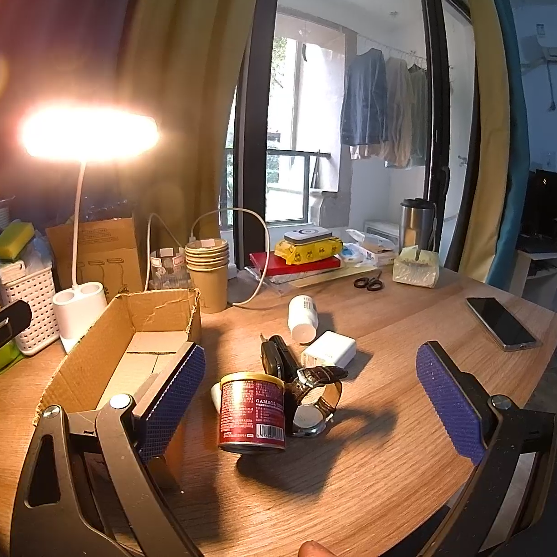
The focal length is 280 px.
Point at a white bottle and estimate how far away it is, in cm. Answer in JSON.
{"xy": [302, 317], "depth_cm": 37.2}
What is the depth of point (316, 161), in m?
2.391
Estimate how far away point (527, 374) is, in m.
0.274
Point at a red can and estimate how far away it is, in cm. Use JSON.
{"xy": [251, 413], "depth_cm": 18.6}
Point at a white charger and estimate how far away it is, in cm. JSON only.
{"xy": [329, 348], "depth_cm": 32.6}
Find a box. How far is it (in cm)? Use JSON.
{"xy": [132, 348], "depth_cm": 32.1}
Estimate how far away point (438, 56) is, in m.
0.905
